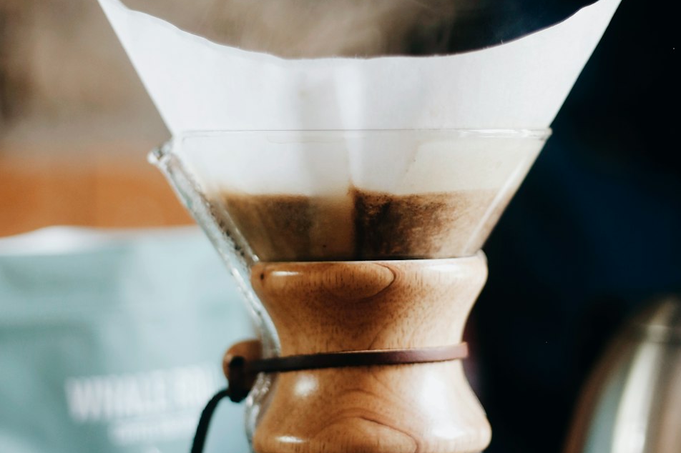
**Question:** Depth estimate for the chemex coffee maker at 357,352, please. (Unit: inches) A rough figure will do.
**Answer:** Roughly 22 inches.

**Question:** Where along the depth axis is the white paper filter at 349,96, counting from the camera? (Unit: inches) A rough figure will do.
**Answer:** Roughly 22 inches.

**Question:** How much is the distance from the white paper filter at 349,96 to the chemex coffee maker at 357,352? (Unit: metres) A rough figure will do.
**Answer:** Roughly 0.09 metres.

